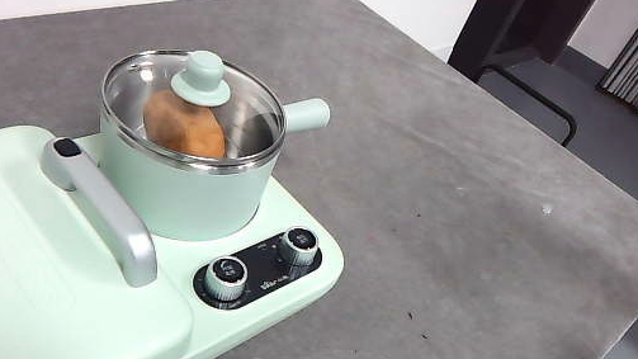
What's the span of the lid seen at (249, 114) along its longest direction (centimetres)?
15.5
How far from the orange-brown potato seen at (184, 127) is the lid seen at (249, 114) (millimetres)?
69
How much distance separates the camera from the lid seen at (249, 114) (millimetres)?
519
